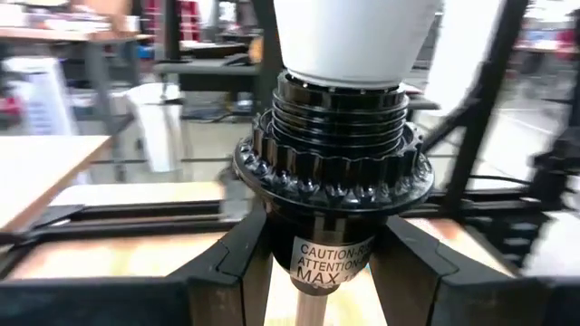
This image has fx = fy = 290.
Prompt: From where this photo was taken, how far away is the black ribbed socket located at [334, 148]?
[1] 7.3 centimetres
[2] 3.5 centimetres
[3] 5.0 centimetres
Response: 1

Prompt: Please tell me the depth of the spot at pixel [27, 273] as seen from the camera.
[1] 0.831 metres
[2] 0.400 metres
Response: 2

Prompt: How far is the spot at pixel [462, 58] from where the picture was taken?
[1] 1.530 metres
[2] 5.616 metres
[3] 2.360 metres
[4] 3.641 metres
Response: 4

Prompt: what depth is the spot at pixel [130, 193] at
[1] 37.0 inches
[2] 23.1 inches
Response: 2

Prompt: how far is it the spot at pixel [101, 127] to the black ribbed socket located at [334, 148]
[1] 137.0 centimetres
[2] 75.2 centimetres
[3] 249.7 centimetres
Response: 3

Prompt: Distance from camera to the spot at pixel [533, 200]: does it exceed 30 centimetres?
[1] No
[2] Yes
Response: 2

